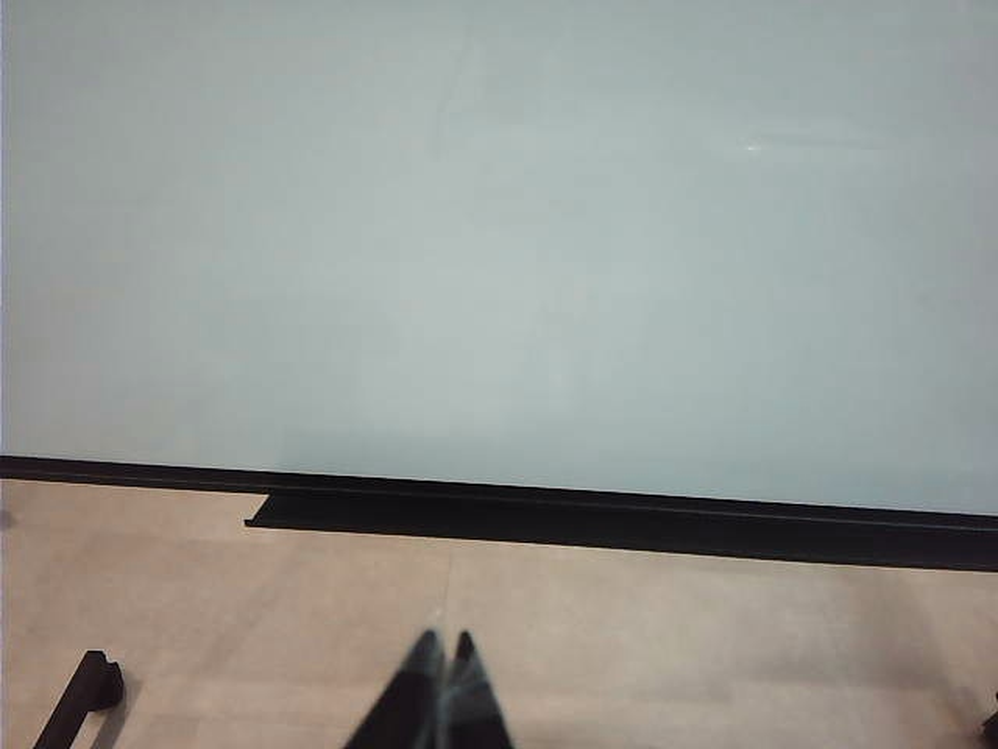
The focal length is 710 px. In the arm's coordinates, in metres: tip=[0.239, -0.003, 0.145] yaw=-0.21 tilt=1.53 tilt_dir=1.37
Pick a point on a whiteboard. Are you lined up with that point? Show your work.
Whiteboard: at (468, 236)
Going straight down, the gripper lands: below the image
Offset right in the image ≈ -0.027 m
Offset up in the image ≈ 0.414 m
Image right, in the arm's axes = (cos(yaw), sin(yaw)) = (cos(-0.21), sin(-0.21)) = (0.978, -0.208)
Image up, in the arm's axes = (-sin(yaw), cos(yaw)) = (0.208, 0.978)
Move = offset right · image right + offset up · image up = -0.027 · (0.978, -0.208) + 0.414 · (0.208, 0.978) = (0.060, 0.411) m
Goal = tip + move = (0.239, -0.003) + (0.060, 0.411) = (0.299, 0.408) m
Length of the move = √(0.060² + 0.411²) = 0.415 m
Lined up (within 0.02 m)? 0.415 ≥ 0.02, so no
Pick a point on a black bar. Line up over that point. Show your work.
Black bar: at (86, 693)
Going straight down, the gripper lands: below the image
Offset right in the image ≈ -0.233 m
Offset up in the image ≈ 0.186 m
Image right, in the arm's axes = (cos(yaw), sin(yaw)) = (cos(-0.21), sin(-0.21)) = (0.978, -0.208)
Image up, in the arm's axes = (-sin(yaw), cos(yaw)) = (0.208, 0.978)
Move = offset right · image right + offset up · image up = -0.233 · (0.978, -0.208) + 0.186 · (0.208, 0.978) = (-0.189, 0.230) m
Goal = tip + move = (0.239, -0.003) + (-0.189, 0.230) = (0.050, 0.227) m
Length of the move = √((-0.189)² + 0.230²) = 0.298 m
Lined up already (within 0.02 m)? 0.298 ≥ 0.02, so no
